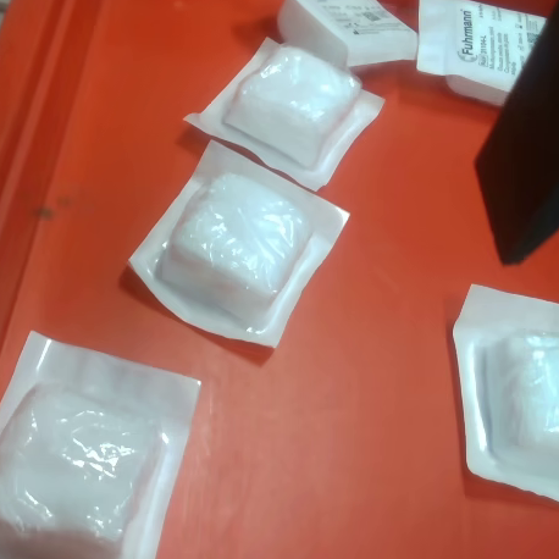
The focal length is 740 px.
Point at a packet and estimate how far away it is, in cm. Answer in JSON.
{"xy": [230, 255], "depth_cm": 29.3}
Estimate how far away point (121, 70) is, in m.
0.379
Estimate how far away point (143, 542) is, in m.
0.250
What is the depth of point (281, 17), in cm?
38.6
